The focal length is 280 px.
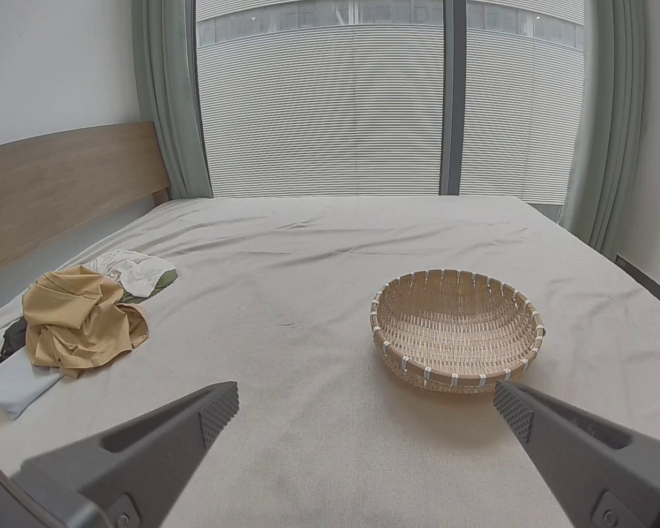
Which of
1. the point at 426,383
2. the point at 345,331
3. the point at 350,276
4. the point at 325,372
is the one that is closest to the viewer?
the point at 426,383

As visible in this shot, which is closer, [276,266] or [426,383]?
[426,383]

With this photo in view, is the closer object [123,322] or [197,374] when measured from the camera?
[197,374]

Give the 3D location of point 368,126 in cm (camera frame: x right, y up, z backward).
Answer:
(18.8, 72.0, -134.5)

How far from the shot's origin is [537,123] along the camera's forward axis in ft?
3.492

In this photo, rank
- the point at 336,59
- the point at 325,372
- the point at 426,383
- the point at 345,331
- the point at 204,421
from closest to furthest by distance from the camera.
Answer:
1. the point at 204,421
2. the point at 426,383
3. the point at 325,372
4. the point at 345,331
5. the point at 336,59

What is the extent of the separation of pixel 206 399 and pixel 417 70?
1572mm

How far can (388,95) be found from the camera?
4.119ft

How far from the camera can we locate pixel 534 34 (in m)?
0.862

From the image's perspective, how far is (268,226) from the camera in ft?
3.357

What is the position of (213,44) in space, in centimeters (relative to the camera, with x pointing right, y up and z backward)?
(-69.1, 120.3, -123.9)

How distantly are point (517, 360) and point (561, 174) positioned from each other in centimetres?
140.6

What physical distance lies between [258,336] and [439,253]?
1.717 ft

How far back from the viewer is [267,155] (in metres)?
1.481

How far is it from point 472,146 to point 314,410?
136.3 centimetres

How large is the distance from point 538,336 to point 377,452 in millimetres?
263

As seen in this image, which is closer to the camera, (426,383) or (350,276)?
(426,383)

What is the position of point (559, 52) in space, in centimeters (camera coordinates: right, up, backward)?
(112.8, 106.4, -86.5)

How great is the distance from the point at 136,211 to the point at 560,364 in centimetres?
182.9

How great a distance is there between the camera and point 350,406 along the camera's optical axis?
35.9 cm

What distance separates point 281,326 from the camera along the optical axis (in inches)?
20.70

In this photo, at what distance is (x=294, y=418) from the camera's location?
352 mm

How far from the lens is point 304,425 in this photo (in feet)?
1.115
